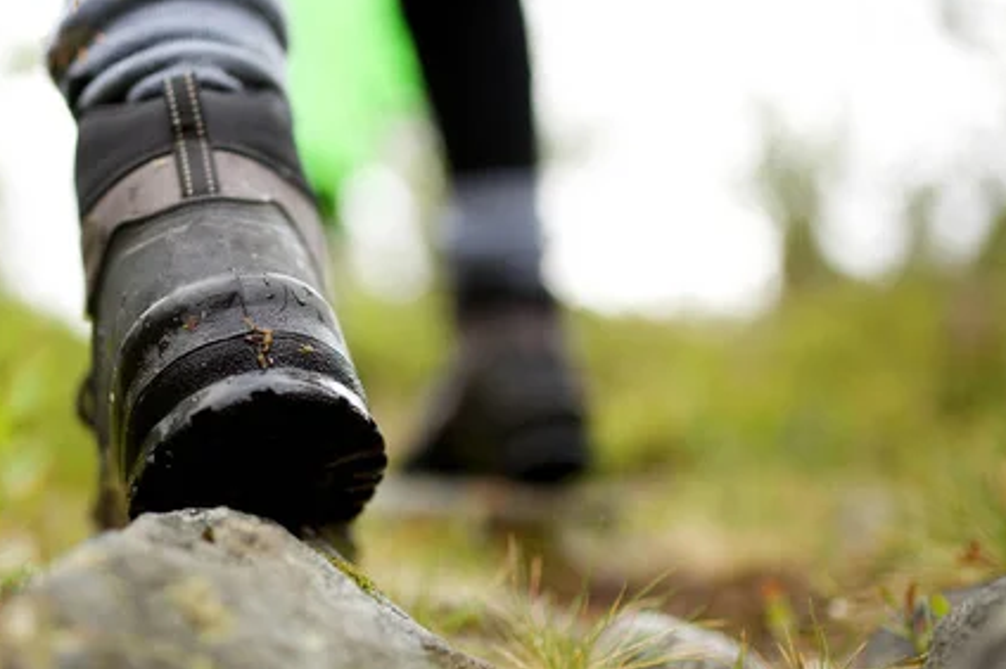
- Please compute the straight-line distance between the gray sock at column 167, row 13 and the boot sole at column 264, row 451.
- 18.9 centimetres
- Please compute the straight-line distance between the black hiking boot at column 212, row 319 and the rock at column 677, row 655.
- 22.4 centimetres
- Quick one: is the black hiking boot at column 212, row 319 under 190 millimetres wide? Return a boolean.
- true
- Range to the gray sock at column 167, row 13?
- 61.9 centimetres
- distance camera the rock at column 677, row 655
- 60.1 centimetres
